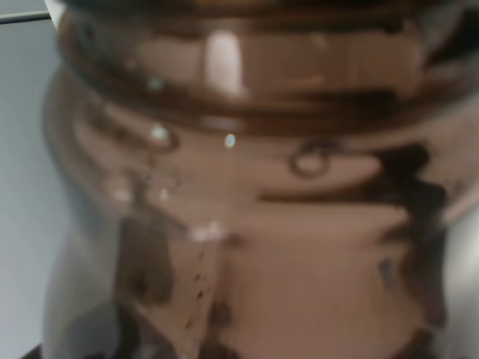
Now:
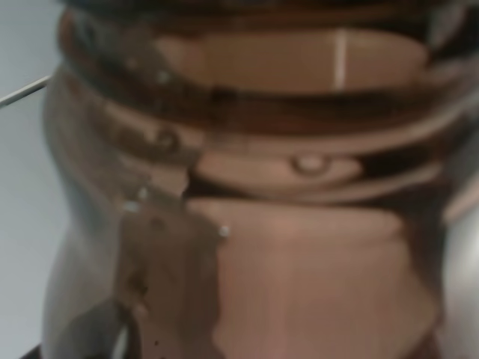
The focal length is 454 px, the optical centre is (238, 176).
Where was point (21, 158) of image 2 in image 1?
out of view
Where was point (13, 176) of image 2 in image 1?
out of view
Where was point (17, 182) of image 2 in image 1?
out of view
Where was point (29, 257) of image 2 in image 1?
out of view
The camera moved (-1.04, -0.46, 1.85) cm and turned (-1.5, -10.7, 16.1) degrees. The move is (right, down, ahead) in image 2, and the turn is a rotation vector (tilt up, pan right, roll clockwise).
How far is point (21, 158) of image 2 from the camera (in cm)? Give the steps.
In image 1: out of view, so can't triangulate
Depth ≈ 40.8 cm
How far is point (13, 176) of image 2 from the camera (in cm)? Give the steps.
In image 1: out of view, so can't triangulate
Depth ≈ 40.1 cm
